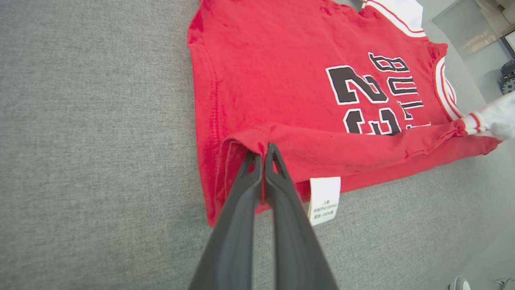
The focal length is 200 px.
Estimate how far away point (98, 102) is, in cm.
12.4
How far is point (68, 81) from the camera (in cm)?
12.2
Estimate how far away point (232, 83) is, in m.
0.164
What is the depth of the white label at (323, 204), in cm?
15.6
